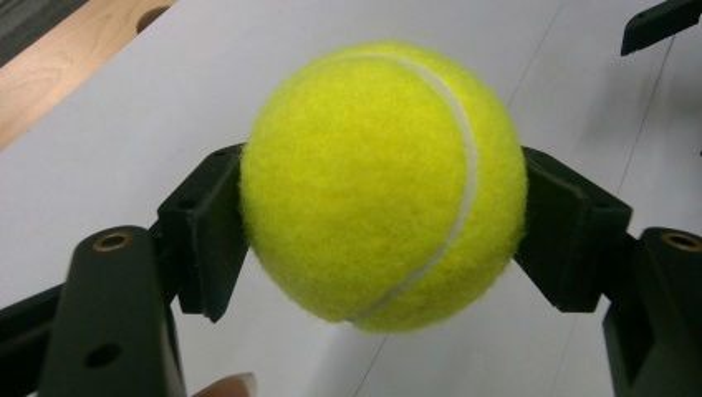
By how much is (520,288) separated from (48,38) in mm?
464

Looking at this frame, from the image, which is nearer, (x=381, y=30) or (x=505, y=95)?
(x=505, y=95)

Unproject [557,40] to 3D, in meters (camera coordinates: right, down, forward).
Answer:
(0.178, -0.137, 0.308)

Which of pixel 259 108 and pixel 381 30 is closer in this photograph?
pixel 259 108

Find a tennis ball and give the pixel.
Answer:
(381,187)

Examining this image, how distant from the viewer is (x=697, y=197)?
0.249m

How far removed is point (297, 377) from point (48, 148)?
0.244m

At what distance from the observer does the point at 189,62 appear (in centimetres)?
29.8

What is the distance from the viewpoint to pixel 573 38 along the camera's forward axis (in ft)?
1.014

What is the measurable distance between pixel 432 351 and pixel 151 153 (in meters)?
0.234

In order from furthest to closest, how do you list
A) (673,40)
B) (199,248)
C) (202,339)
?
1. (673,40)
2. (202,339)
3. (199,248)

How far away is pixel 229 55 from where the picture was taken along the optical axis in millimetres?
301

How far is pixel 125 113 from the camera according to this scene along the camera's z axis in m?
0.275

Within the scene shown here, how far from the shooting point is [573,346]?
0.685 ft

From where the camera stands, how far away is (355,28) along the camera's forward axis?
31.6cm

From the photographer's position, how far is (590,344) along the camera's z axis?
20.9cm

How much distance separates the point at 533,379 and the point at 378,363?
8.8 cm

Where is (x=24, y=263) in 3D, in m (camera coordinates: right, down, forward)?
(-0.207, 0.041, 0.225)
